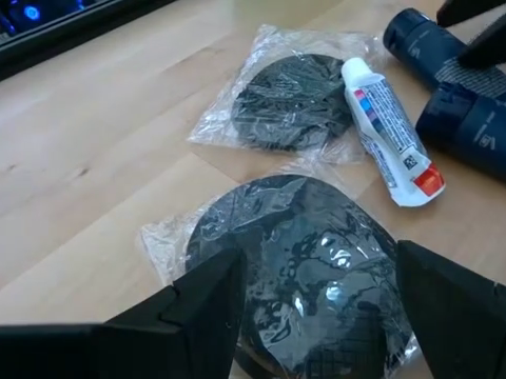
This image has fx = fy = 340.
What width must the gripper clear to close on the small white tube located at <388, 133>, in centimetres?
2.4 cm
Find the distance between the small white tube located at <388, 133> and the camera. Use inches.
6.0 in
